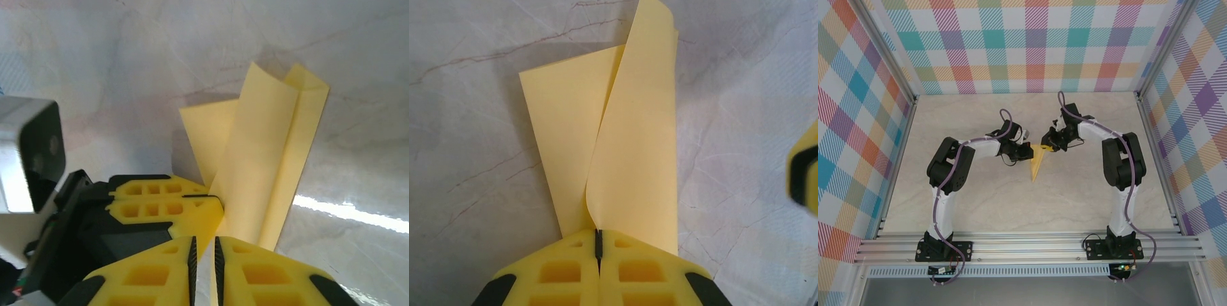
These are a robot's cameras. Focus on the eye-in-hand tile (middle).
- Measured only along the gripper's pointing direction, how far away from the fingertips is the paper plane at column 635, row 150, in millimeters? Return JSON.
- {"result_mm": 22}
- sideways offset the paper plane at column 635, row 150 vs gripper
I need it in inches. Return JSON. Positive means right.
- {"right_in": 0.6}
